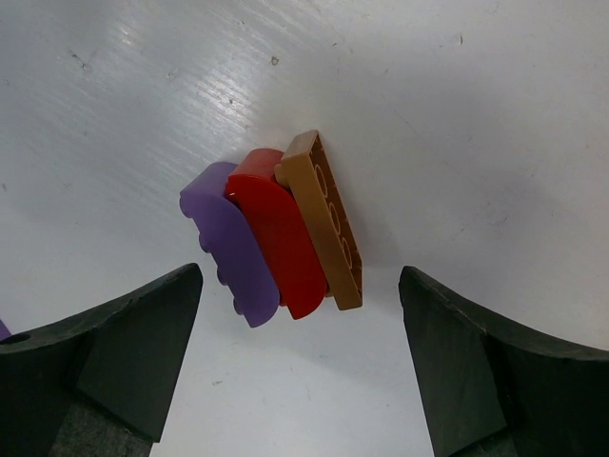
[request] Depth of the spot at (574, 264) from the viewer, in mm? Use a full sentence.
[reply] In this image, the depth of the spot at (574, 264) is roughly 158 mm.
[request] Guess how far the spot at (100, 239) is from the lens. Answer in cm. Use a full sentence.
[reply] The estimated depth of the spot at (100, 239) from the camera is 18.1 cm.
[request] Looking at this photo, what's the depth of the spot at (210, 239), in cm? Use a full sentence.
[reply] The spot at (210, 239) lies at roughly 13.4 cm from the camera.
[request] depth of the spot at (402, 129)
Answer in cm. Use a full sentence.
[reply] The depth of the spot at (402, 129) is 14.0 cm.
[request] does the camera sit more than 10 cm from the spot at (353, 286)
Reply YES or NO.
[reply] YES
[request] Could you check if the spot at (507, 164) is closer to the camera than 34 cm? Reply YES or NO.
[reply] YES
